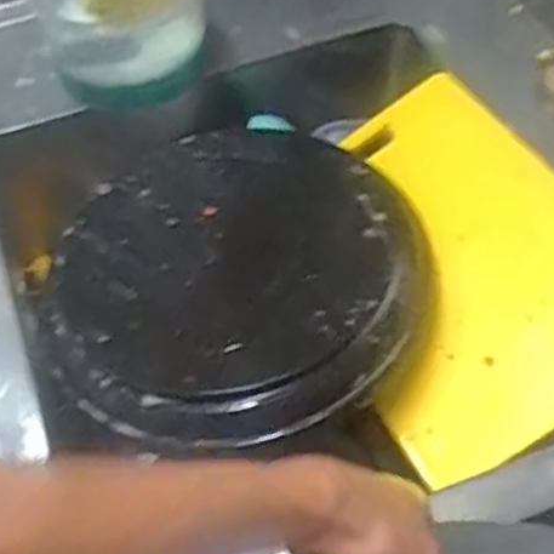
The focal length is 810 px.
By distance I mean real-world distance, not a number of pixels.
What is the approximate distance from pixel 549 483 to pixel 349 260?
22.2 cm

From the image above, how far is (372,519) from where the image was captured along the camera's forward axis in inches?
16.13

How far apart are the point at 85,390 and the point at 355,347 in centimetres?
21.4

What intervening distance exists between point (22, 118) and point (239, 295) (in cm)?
34.1

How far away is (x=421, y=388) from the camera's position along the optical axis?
68.4 centimetres

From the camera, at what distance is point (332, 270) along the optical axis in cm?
65.4

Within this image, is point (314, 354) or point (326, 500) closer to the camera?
point (326, 500)

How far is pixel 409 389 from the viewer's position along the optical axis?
2.252 ft

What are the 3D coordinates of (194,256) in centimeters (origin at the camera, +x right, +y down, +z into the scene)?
(-7.1, -1.8, 68.8)

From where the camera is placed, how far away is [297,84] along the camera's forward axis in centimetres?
90.0

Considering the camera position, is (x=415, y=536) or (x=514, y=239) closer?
(x=415, y=536)

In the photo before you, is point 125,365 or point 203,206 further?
point 203,206

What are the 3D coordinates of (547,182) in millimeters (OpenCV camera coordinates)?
(234, -82, 717)

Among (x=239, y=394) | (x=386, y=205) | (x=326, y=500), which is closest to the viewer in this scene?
(x=326, y=500)

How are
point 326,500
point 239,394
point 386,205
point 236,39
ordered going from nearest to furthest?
point 326,500 → point 239,394 → point 386,205 → point 236,39

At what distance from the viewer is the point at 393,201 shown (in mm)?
705

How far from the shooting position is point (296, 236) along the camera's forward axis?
690 millimetres

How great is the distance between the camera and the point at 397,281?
64.6 cm

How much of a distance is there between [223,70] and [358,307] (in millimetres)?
356

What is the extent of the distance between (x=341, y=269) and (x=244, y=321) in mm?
89

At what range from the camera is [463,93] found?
787 millimetres

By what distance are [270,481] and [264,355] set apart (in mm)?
241

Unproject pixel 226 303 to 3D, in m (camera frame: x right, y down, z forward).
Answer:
(-0.041, 0.021, 0.649)
